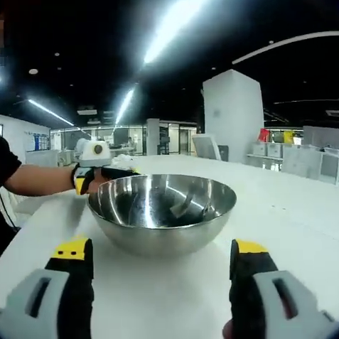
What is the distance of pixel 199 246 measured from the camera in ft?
0.432

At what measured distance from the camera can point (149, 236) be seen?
110 mm

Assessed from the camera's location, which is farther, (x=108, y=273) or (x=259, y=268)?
(x=108, y=273)

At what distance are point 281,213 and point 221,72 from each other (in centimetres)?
375.4

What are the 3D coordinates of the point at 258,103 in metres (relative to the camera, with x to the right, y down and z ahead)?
(2.171, -1.598, 2.921)

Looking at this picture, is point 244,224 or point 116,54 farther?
point 116,54

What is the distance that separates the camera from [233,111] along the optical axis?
8.959 feet

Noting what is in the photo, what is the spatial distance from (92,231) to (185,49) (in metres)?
3.194

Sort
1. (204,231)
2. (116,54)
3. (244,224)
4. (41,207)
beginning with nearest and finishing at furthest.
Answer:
(204,231)
(244,224)
(41,207)
(116,54)

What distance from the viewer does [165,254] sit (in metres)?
0.121

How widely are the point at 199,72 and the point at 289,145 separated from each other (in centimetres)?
267.5

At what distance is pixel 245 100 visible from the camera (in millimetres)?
2685

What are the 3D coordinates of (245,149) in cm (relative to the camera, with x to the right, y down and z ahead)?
(155.2, -42.0, 276.2)

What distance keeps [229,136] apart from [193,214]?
3.074 m

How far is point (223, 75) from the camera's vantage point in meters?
2.739

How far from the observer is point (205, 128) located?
11.813 ft

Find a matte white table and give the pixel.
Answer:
(311,220)

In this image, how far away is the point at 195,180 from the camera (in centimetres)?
25.7
